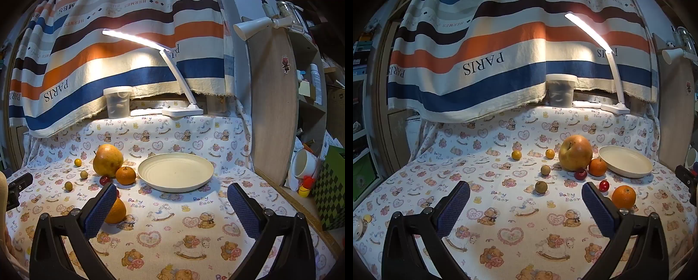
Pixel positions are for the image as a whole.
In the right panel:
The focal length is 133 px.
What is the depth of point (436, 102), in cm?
31.9
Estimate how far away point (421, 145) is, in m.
0.386
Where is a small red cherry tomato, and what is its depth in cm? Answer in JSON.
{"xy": [604, 185], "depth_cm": 22.4}
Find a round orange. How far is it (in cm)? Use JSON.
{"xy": [623, 197], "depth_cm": 16.3}
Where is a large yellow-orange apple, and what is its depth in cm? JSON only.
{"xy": [575, 153], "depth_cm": 27.2}
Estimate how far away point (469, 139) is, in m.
0.413
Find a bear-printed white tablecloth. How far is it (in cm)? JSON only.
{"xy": [508, 235], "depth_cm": 15.3}
